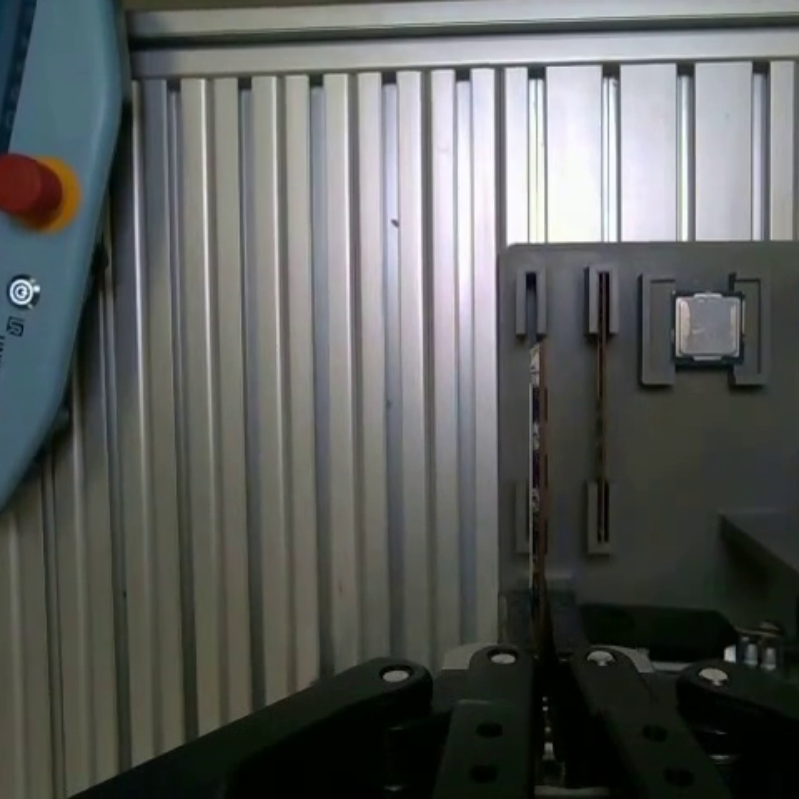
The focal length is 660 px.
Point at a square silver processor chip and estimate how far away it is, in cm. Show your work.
Location: (706, 317)
Edges: (674, 327), (741, 327)
Span in pixels = 741 - 674 = 67 px
Real span: about 3.3 cm
Distance = focal length * real span / span in pixels = 660 * 3.3 / 67 = 32.5 cm
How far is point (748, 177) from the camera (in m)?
0.342
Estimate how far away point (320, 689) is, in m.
0.100
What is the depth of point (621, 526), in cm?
34.7
